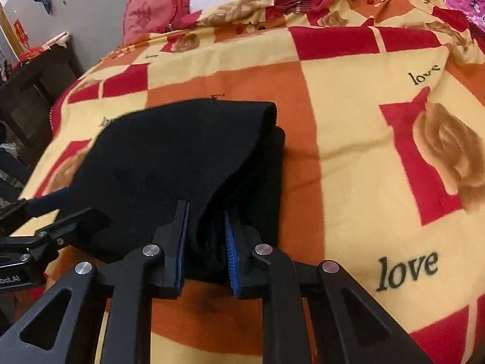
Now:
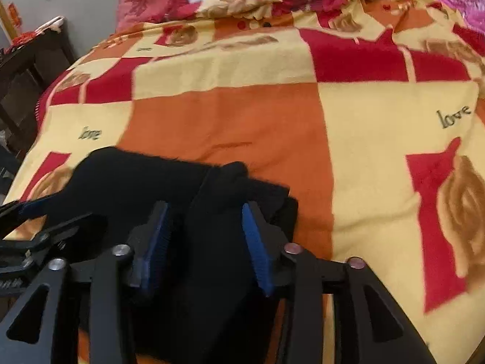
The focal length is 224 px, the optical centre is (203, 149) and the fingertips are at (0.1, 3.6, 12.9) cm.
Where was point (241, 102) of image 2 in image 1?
[240, 80]
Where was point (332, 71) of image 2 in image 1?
[312, 50]
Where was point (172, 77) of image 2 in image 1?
[181, 67]
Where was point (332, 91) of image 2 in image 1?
[313, 65]
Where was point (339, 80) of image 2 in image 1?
[318, 57]
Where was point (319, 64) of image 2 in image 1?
[300, 46]
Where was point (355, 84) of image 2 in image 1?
[332, 59]
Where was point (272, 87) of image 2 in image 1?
[264, 67]
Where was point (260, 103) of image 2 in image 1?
[254, 79]
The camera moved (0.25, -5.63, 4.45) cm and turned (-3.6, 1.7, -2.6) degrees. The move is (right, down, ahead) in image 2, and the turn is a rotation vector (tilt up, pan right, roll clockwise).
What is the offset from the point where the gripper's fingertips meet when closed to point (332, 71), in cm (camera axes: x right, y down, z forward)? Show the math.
Same point in image 1: (312, 50)
Lens distortion: too large to triangulate
Estimated depth ≈ 20.8 cm
Right of the camera ≈ 14.3 cm
Down from the camera ≈ -8.7 cm
From the fingertips = (right, down, depth) - fingertips = (14.3, -8.7, 20.8) - (0.1, 3.6, 12.9) = (14.2, -12.3, 7.9) cm
Between the fingers? no
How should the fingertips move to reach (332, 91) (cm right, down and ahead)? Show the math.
Same point in image 1: (313, 65)
Lens distortion: too large to triangulate
Estimated depth ≈ 20.8 cm
Right of the camera ≈ 14.0 cm
Down from the camera ≈ -6.3 cm
From the fingertips = (right, down, depth) - fingertips = (14.0, -6.3, 20.8) - (0.1, 3.6, 12.9) = (13.9, -9.9, 7.9) cm
Between the fingers? no
